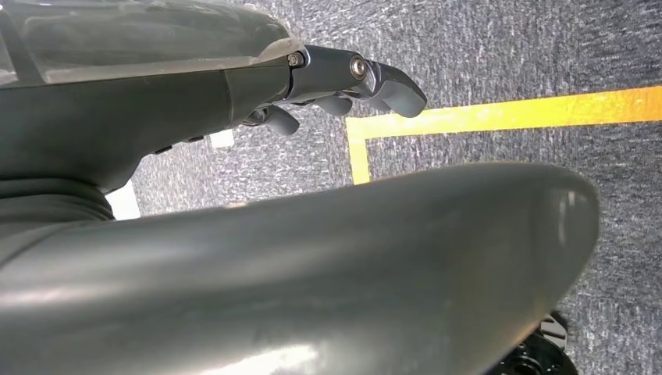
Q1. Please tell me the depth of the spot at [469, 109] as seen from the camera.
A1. About 52.7 cm

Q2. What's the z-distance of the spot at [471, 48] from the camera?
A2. About 50.3 cm

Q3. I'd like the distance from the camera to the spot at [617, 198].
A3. About 45.1 cm

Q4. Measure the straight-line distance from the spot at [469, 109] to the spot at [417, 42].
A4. About 13.9 cm

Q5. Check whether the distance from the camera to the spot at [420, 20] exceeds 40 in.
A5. No

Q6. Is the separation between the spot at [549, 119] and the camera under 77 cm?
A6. Yes

